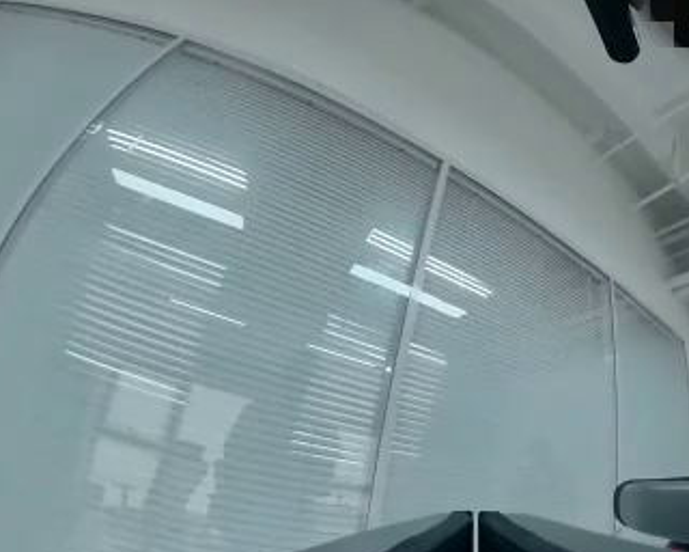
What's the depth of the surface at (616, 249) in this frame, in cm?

148.4 centimeters

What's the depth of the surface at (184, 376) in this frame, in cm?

74.5 centimeters

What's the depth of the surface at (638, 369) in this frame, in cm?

114.9 centimeters

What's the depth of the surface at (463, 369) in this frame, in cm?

91.8 centimeters

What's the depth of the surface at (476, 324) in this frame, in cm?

100.1 centimeters

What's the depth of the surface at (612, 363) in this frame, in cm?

111.0 centimeters

